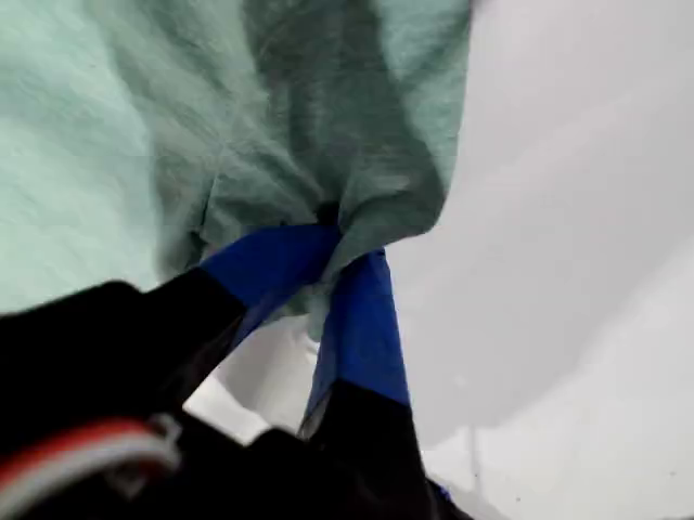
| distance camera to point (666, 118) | 130 mm. |
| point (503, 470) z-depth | 281 mm. |
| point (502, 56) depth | 127 mm. |
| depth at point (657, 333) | 185 mm. |
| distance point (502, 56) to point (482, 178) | 36 mm. |
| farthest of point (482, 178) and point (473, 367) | Point (473, 367). |
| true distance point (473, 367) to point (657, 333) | 69 mm. |
